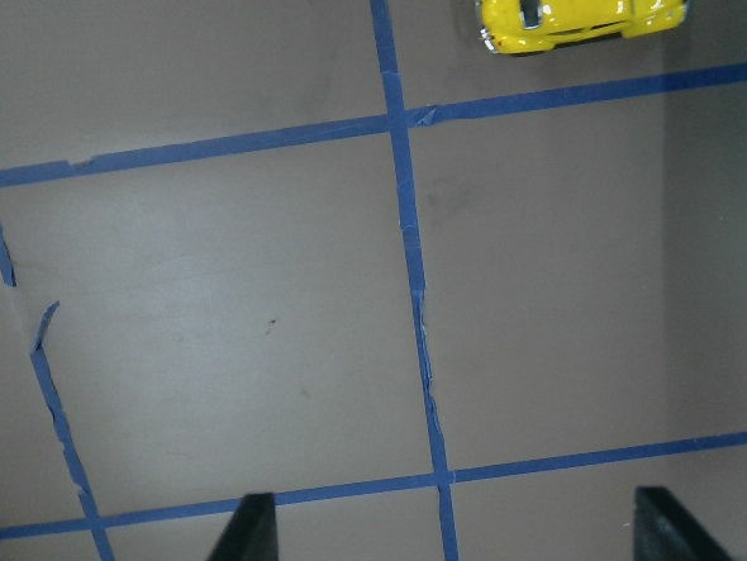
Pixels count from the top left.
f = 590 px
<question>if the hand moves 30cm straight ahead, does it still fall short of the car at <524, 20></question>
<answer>Nope</answer>
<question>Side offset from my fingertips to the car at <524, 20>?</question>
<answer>4.5cm to the right</answer>
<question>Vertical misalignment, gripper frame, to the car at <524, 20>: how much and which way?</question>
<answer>17.8cm up</answer>
